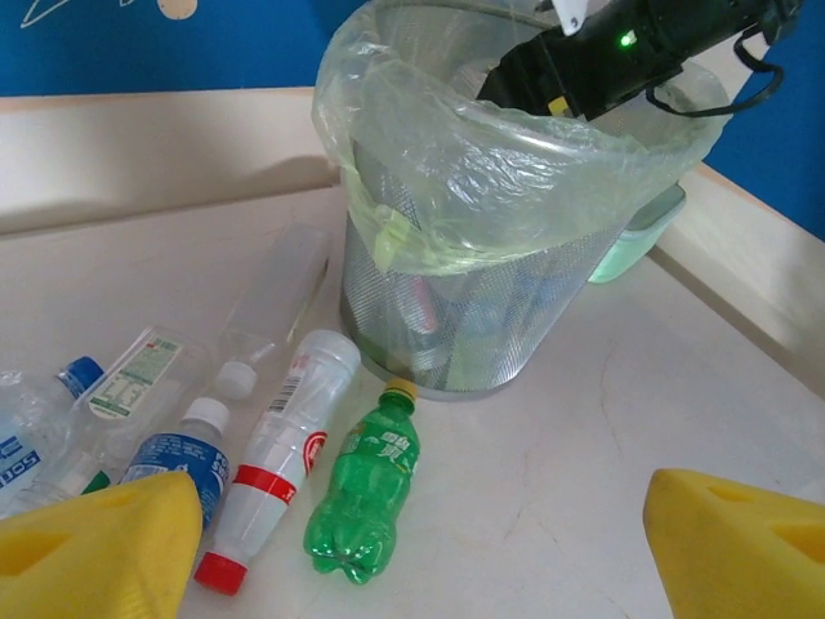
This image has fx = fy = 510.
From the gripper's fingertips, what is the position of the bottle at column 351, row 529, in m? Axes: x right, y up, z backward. [-0.043, -0.111, -0.242]
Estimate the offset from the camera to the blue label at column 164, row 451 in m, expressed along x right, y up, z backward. [-0.164, -0.094, -0.331]
